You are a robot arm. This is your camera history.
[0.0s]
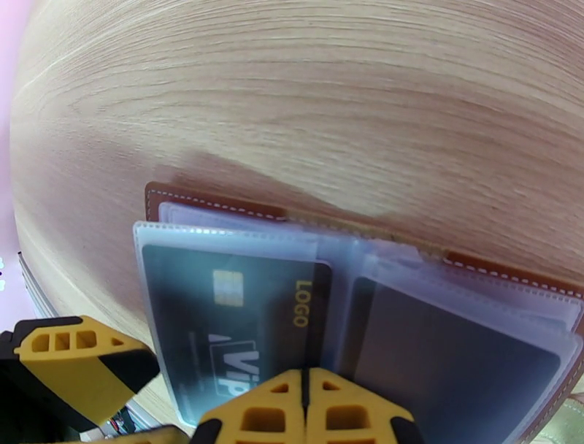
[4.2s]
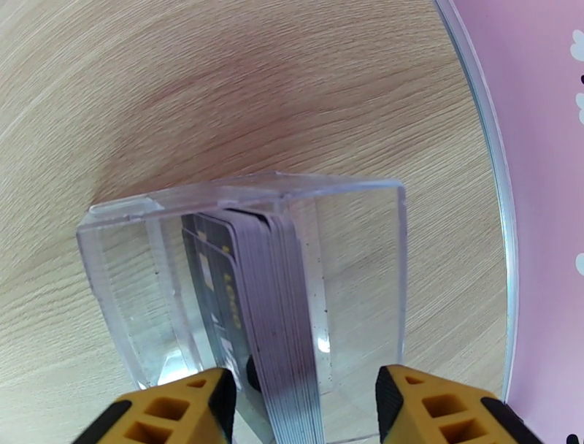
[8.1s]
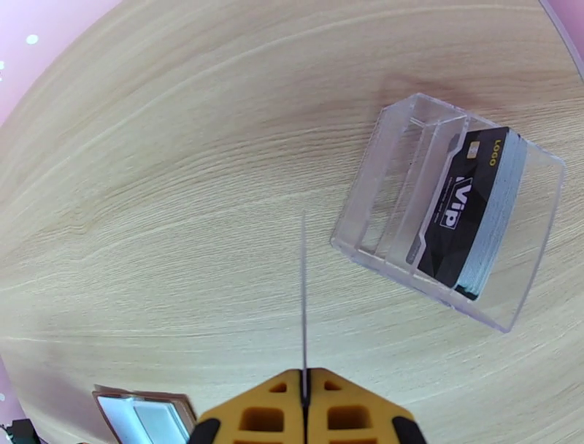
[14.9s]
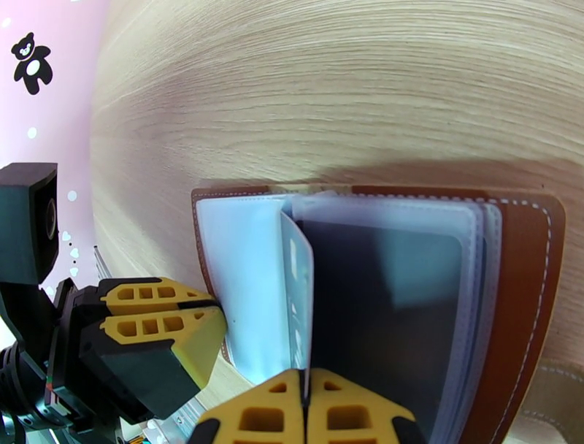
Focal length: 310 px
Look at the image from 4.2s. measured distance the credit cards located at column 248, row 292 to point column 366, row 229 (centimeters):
9.1
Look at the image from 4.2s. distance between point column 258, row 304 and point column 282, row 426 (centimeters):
4.5
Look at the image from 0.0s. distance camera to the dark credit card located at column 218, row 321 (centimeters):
8.5
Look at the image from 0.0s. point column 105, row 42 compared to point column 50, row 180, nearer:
point column 105, row 42
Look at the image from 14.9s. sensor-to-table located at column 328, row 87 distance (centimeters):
9.3
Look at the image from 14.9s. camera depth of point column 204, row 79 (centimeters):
14.2
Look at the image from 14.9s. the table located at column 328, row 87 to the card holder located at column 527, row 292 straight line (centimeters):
8.5
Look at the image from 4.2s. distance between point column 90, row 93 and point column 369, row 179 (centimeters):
14.3
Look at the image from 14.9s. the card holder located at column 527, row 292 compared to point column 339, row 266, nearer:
card holder located at column 527, row 292
